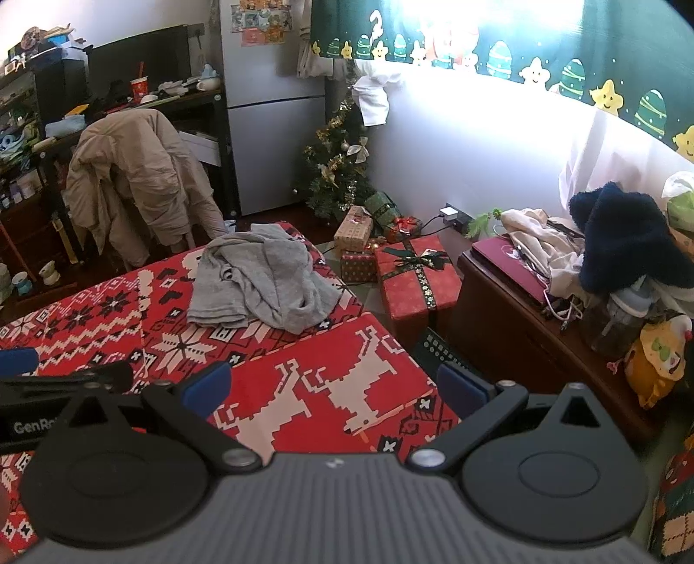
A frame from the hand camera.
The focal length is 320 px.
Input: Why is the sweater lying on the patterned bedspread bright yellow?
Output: It's grey, not yellow.
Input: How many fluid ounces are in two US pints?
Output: There are 32 US fluid ounces in two US pints.
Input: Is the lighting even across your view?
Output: No, the window on the right is very bright while the left side of the room is much darker.
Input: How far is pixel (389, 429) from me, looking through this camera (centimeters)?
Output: 31.0 centimetres
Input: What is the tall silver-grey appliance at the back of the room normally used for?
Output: Keeping food cold
